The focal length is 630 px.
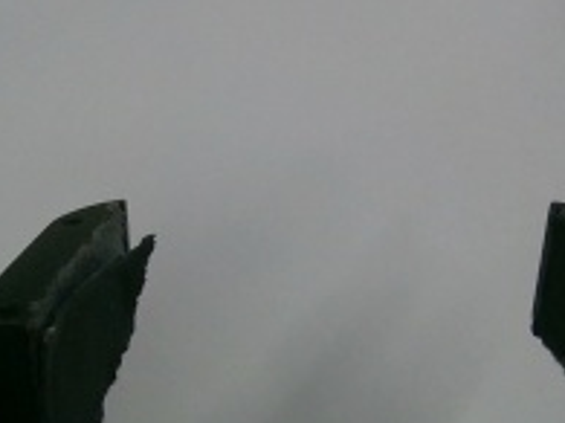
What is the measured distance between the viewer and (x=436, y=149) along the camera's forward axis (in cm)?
24.2

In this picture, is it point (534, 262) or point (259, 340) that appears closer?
point (259, 340)

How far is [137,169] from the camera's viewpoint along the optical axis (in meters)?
0.223

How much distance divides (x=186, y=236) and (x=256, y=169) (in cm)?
3.7

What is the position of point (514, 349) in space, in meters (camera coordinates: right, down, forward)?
(0.072, 0.043, 0.197)

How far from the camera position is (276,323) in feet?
0.638

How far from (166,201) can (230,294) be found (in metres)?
0.042

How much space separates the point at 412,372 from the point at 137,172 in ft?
0.375

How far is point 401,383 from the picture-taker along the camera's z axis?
18.7cm

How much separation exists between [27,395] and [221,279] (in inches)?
5.26

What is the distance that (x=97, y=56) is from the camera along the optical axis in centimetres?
25.4

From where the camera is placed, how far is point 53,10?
0.267m

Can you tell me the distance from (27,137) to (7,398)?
17.7cm

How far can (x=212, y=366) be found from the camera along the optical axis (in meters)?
0.185

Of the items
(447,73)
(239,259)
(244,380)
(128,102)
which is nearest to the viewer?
(244,380)

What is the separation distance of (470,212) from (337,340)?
2.83 inches

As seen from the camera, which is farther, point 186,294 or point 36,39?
point 36,39

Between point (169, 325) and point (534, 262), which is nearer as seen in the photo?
point (169, 325)

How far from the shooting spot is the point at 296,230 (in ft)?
0.704

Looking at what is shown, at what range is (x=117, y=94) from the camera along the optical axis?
0.797 ft

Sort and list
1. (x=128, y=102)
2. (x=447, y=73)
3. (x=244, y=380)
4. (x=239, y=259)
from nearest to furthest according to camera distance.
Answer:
(x=244, y=380)
(x=239, y=259)
(x=128, y=102)
(x=447, y=73)

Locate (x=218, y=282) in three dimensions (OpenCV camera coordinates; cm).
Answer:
(-2.0, 2.3, 20.1)

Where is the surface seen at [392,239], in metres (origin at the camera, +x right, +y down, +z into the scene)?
(0.038, 0.009, 0.216)
